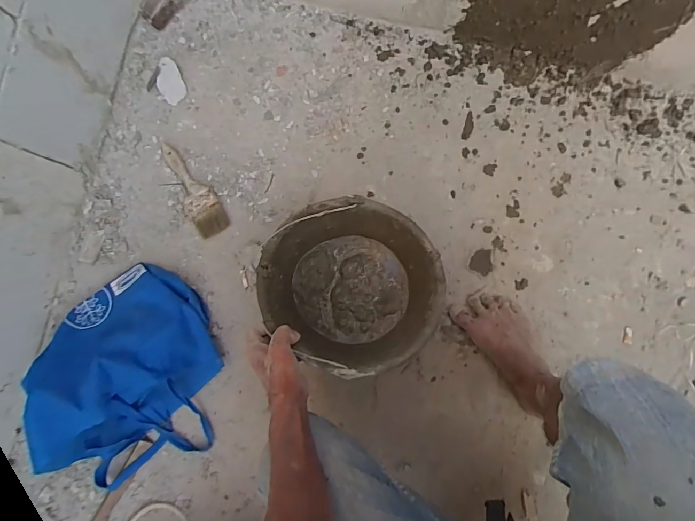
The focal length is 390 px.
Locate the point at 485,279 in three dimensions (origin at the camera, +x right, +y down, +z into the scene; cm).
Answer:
(24.8, 3.5, 70.4)

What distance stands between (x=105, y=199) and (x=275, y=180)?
334 millimetres

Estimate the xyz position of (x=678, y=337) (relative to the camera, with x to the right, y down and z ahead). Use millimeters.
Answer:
(562, 130, 666)

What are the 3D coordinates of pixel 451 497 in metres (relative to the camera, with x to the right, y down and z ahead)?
(0.183, 0.415, 0.688)

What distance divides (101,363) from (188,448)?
22.3 cm

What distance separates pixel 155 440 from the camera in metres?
0.732

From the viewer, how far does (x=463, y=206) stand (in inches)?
28.54

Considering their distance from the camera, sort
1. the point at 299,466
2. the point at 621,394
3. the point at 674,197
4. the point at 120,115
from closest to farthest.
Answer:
the point at 621,394
the point at 299,466
the point at 674,197
the point at 120,115

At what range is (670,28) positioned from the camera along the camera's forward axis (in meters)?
0.575

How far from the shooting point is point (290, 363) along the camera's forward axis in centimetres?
49.5

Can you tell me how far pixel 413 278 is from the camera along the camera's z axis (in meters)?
0.618

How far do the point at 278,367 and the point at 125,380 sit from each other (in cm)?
36.1

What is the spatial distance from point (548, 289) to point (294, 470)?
1.710ft

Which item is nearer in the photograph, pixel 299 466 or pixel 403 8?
pixel 299 466

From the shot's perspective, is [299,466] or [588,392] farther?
[299,466]

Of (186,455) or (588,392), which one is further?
(186,455)

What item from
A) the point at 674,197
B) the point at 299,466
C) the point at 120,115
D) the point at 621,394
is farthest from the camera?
the point at 120,115

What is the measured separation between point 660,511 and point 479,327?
425 millimetres

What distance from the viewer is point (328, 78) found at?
0.758 meters

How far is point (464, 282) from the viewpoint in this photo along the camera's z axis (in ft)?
2.314

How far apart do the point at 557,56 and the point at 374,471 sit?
2.466ft

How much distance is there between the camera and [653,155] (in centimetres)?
70.0

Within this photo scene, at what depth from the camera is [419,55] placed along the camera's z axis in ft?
2.454
